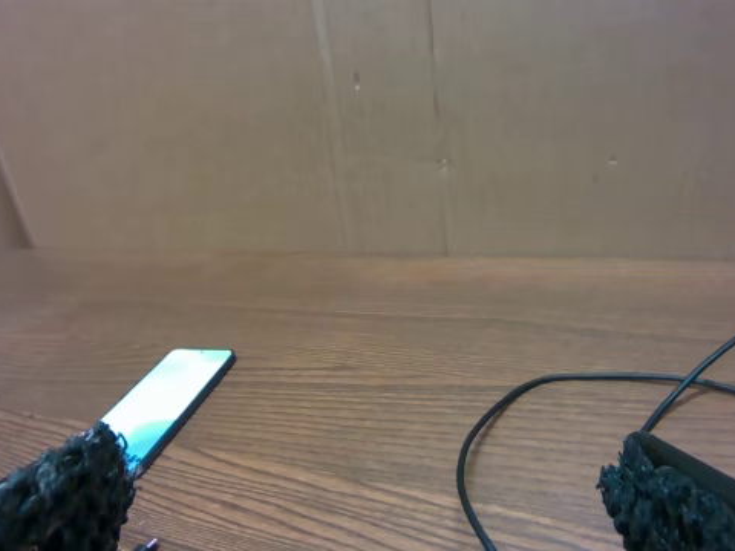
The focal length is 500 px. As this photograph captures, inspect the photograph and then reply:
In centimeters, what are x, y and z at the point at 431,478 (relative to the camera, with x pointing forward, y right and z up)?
(32.7, 4.2, -13.4)

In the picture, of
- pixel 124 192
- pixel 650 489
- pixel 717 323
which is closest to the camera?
pixel 650 489

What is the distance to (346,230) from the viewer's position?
689mm

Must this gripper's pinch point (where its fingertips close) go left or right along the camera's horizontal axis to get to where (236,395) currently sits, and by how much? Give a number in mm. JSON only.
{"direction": "left", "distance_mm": 118}

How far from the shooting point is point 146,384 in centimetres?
46.2

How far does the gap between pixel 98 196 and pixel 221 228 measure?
243 mm

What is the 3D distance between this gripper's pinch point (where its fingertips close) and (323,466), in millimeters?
278

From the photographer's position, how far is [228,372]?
1.568 feet

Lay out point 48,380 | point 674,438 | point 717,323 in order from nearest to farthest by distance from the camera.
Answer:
1. point 674,438
2. point 717,323
3. point 48,380

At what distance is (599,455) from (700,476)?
28.4 cm

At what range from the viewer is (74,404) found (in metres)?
0.467

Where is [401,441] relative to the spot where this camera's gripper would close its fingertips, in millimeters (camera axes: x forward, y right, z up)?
(267, 23, -87)

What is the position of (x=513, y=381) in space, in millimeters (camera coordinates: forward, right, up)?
(400, 119, -86)

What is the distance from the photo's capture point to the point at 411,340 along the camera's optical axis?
480mm

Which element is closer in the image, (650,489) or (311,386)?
(650,489)

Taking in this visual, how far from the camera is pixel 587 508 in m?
0.288

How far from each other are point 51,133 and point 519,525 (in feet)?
2.918

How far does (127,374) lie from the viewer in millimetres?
500

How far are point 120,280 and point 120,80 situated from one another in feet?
0.959

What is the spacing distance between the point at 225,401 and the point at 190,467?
0.073 m

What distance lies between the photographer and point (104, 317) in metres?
0.636

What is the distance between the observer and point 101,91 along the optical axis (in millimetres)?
745

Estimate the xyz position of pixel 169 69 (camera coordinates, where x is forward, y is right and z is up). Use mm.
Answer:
(688, -274, 285)

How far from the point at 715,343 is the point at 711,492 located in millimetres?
415

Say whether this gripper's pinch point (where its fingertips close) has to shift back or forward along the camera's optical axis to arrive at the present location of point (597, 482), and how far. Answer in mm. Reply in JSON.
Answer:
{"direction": "forward", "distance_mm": 207}

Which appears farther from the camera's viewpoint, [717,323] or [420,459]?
[717,323]

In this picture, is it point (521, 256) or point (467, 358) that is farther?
point (521, 256)
